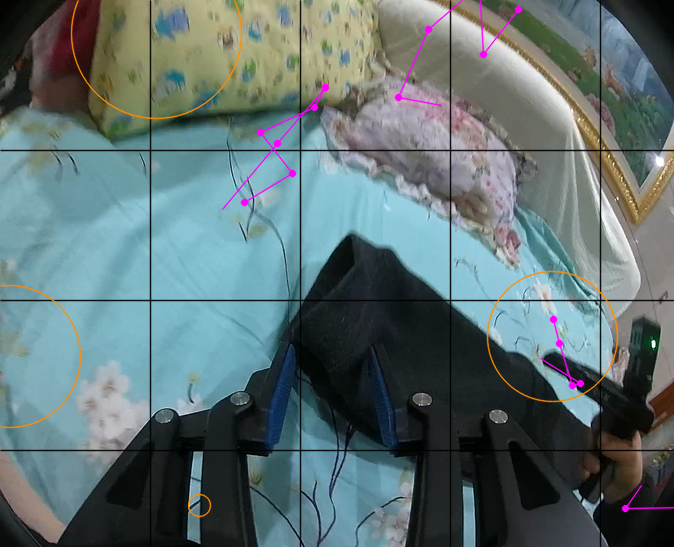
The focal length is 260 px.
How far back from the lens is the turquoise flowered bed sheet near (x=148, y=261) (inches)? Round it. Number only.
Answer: 6
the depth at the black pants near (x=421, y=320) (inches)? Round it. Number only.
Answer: 8
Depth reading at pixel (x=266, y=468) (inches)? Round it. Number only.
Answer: 5
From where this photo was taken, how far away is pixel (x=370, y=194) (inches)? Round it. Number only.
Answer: 13
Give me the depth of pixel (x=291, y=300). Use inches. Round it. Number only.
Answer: 7
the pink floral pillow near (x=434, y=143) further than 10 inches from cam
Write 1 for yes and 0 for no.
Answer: 1
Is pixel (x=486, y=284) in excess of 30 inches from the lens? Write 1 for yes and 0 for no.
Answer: 0
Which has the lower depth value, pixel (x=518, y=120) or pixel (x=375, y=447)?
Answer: pixel (x=375, y=447)
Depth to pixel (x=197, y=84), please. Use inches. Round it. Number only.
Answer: 6
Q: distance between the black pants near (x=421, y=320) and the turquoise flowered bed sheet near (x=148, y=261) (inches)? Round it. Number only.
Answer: 8
